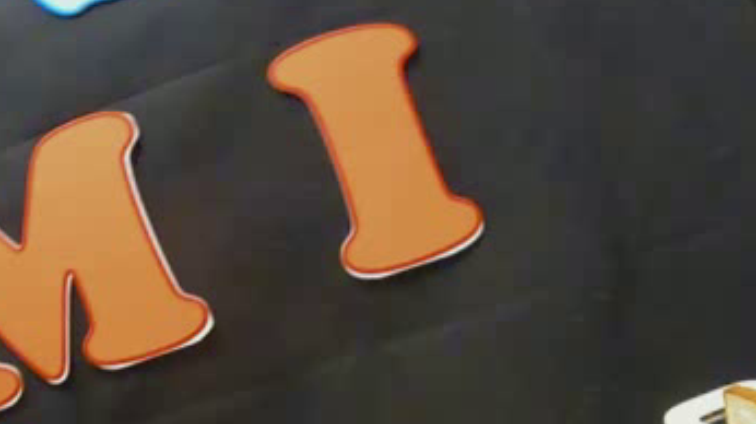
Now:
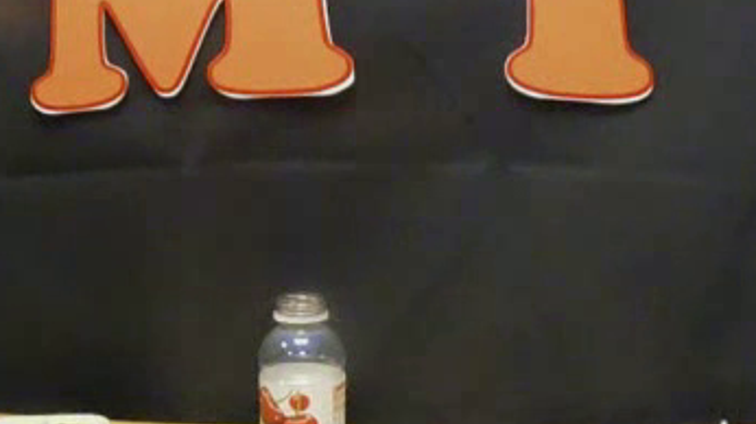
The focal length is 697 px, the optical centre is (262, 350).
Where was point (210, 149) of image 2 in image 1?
[115, 414]
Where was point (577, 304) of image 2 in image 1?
out of view
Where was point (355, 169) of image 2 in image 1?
[241, 393]
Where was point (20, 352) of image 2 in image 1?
out of view
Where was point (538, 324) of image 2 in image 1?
out of view
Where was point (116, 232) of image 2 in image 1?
out of view
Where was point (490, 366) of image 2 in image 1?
out of view
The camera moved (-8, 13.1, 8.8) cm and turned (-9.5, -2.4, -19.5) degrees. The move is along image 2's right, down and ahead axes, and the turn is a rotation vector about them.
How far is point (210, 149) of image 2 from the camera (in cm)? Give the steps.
Same point in image 1: (115, 414)
Lens distortion: too large to triangulate
Estimated depth ≈ 70.7 cm
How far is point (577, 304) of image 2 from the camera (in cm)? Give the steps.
Same point in image 1: out of view, so can't triangulate
Estimated depth ≈ 66.7 cm
